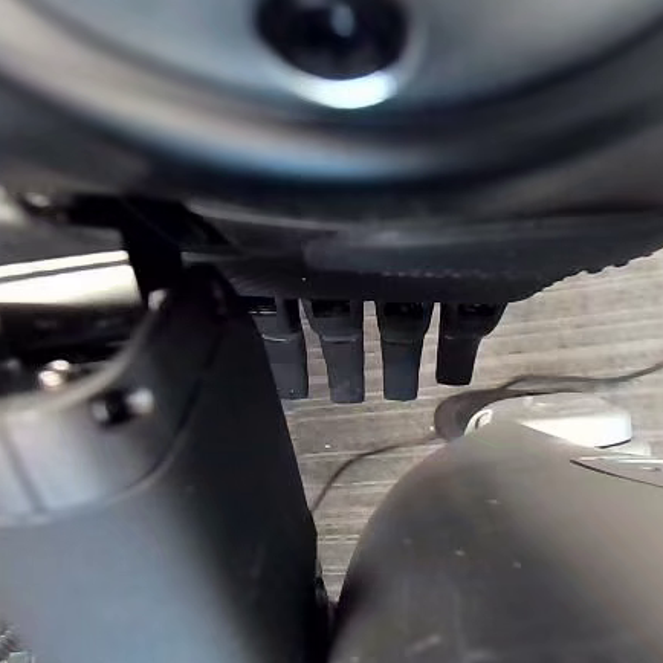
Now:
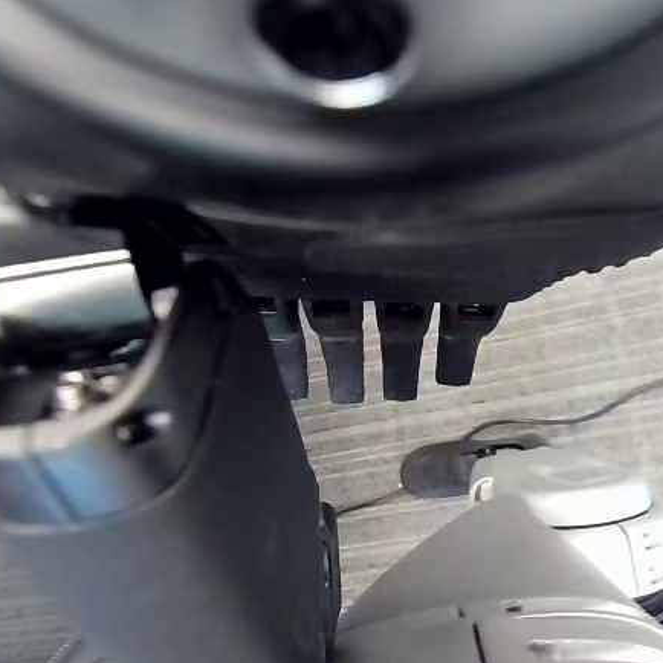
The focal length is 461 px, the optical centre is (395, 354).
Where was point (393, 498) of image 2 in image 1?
[425, 441]
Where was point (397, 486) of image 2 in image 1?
[430, 429]
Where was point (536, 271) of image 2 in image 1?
on the gripper
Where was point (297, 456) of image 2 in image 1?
on the gripper
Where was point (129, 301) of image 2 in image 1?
moved
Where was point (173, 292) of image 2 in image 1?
on the gripper
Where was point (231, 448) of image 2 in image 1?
on the gripper
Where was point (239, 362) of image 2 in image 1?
on the gripper
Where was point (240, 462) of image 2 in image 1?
on the gripper
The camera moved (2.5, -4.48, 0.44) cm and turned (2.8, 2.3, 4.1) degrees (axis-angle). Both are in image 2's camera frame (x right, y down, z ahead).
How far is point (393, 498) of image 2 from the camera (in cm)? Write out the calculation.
Same point in image 1: (425, 441)
Lens distortion: small
Corrected for the turn = (425, 441) rotated by (-2.8, -2.3, -4.1) degrees = (414, 463)
Shift in y = 463 - 498 = -35 px
Pixels from centre = 463 - 354 = 109 px
Depth = (focal length * move down - pixels from centre * move ahead) / shift = (461 * (-4.48) - 109 * 0.44) / (-35) = (-2065.28 - 47.96) / (-35) = -2113.24 / (-35) = 60.4 cm
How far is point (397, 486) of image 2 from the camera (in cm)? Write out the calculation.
Same point in image 1: (430, 429)
Lens distortion: small
Corrected for the turn = (430, 429) rotated by (-2.8, -2.3, -4.1) degrees = (418, 450)
Shift in y = 450 - 486 = -36 px
Pixels from centre = 450 - 354 = 96 px
Depth = (focal length * move down - pixels from centre * move ahead) / shift = (461 * (-4.48) - 96 * 0.44) / (-36) = (-2065.28 - 42.24) / (-36) = -2107.52 / (-36) = 58.5 cm
